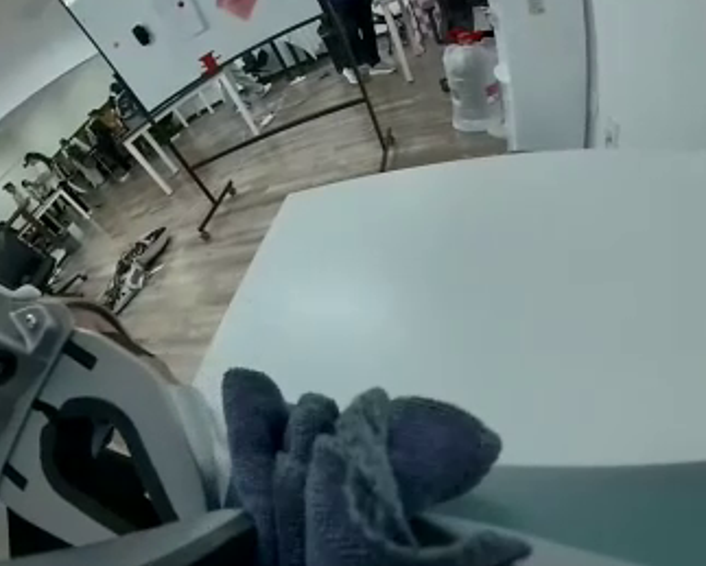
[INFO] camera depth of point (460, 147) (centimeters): 164
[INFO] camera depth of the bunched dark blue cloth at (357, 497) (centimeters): 7
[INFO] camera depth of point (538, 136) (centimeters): 114
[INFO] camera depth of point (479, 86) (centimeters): 151
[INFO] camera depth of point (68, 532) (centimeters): 8
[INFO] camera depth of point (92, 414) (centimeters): 10
